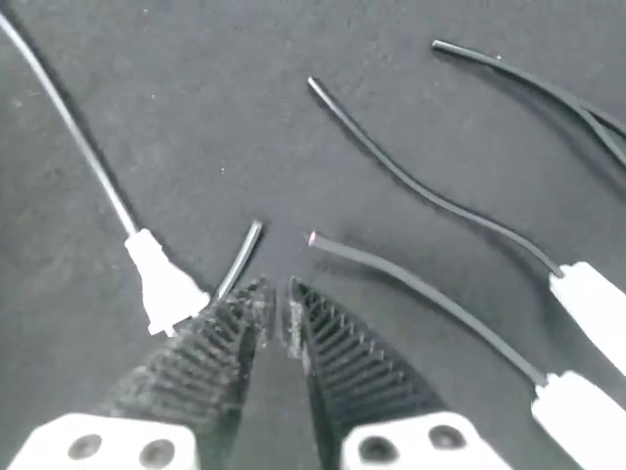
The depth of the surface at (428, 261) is 193 mm.
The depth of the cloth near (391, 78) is 178 mm.
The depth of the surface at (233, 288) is 191 mm.
